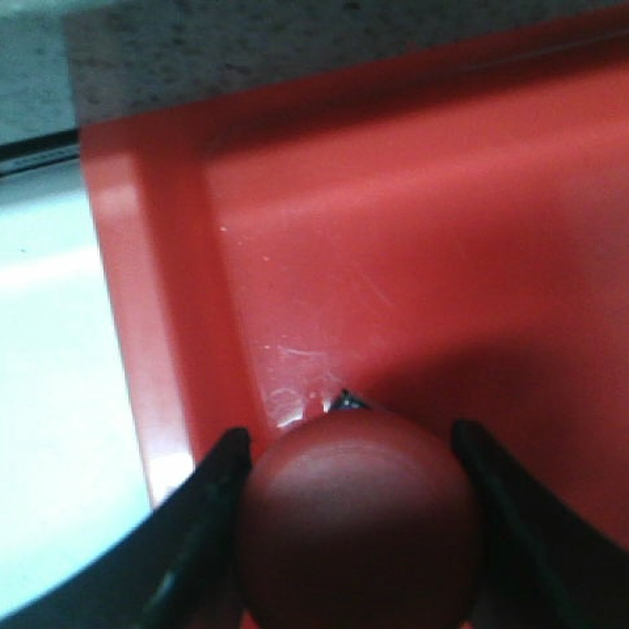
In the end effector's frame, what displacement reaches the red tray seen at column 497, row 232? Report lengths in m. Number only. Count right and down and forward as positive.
+0.038, -0.025, +0.079
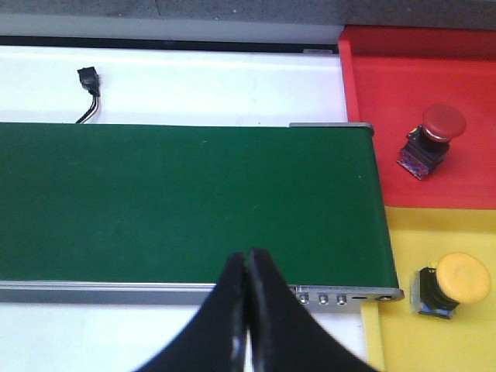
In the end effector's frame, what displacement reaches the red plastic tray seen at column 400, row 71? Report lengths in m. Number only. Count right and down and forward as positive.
+0.190, -0.025, +0.406
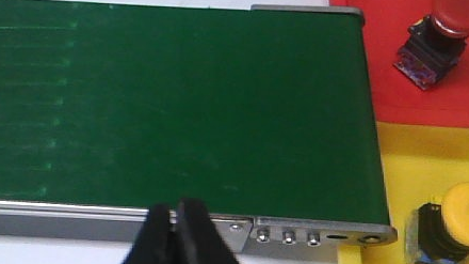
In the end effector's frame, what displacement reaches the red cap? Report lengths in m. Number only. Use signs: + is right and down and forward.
+0.187, -0.001, +0.254
